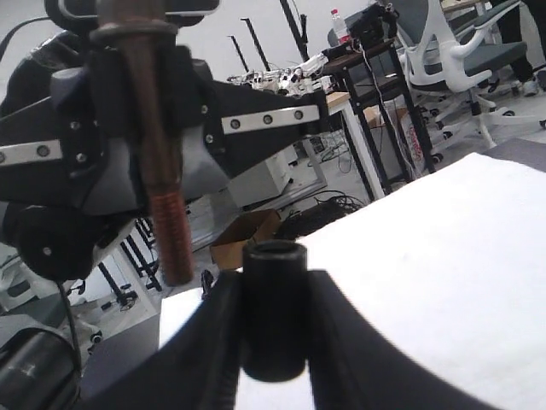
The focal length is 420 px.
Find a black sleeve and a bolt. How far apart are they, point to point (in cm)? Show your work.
Black sleeve: at (274, 316), depth: about 10.4 cm
Bolt: at (157, 170), depth: about 10.4 cm
Offset in the image plane: about 4.7 cm
Depth offset = 10.4 - 10.4 = 0.0 cm
Distance = sqrt(offset in the image plane^2 + depth offset^2) = sqrt(4.7^2 + 0.0^2) = 4.7 cm
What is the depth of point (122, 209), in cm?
16.0
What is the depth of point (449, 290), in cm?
45.6
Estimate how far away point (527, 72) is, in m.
2.962
